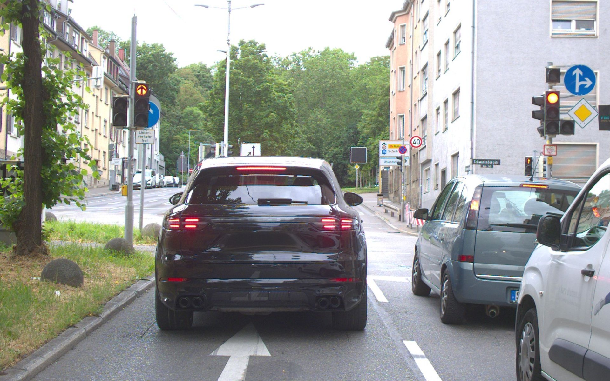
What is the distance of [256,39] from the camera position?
222 ft

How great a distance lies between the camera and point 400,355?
30.6ft

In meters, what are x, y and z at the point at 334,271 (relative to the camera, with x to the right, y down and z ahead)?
(0.27, 0.74, 9.52)

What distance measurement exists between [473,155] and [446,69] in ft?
35.7

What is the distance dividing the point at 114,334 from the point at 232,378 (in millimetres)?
2440

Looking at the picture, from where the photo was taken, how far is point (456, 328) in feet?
36.5

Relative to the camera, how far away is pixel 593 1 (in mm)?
40932

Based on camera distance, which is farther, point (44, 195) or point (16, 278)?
point (44, 195)

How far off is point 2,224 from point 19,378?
9763 mm

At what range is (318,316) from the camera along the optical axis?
10.0 m

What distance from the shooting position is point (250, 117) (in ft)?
218

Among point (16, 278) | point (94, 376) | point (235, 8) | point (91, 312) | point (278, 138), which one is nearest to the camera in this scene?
point (94, 376)

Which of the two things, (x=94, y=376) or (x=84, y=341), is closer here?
(x=94, y=376)

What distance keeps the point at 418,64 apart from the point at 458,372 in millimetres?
60033

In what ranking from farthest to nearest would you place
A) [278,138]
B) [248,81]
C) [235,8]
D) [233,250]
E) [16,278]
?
[278,138]
[248,81]
[235,8]
[16,278]
[233,250]

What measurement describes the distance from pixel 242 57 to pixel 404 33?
1141 centimetres

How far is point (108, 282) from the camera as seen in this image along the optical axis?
1385 centimetres

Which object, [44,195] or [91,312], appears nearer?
[91,312]

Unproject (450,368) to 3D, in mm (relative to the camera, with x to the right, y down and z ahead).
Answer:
(1186, 1448, 8730)

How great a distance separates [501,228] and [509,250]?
263 mm

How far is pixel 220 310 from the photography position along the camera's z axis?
962cm

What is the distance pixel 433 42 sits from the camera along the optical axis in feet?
193

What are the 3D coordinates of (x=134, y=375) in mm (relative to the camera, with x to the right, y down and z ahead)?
(-1293, 1438, 8337)
